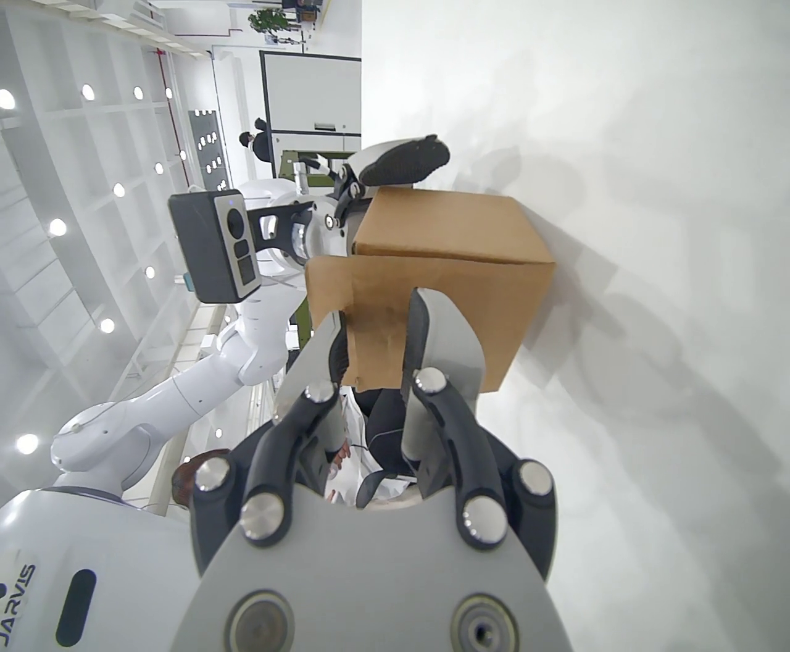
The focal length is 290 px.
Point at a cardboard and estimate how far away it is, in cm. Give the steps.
Position in the image: (476, 250)
Edge pixels: (307, 288), (547, 290)
Span in the image = √((547 - 307)² + (290 - 288)²) = 240 px
Physical span ≈ 10.7 cm
Distance from the camera = focal length × physical span / span in the image = 290 × 10.7 / 240 = 12.9 cm
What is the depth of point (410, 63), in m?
0.28
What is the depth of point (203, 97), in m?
5.14
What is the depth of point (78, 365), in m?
3.76
